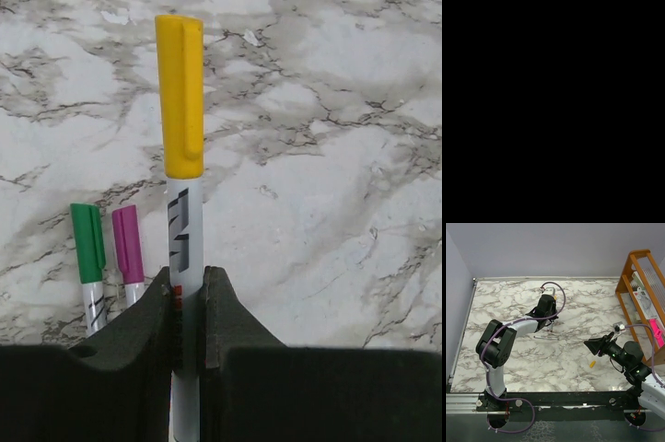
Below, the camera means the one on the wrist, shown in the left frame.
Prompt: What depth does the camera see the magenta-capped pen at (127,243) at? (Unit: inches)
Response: Roughly 8.1 in

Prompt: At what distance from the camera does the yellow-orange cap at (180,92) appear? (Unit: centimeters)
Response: Roughly 9.6 cm

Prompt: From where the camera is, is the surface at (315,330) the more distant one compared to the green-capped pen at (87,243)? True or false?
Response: True

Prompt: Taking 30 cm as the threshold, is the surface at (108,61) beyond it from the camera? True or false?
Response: False

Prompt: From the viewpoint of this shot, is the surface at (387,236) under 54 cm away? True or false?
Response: True

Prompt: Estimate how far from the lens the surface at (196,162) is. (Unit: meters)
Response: Roughly 0.104 m

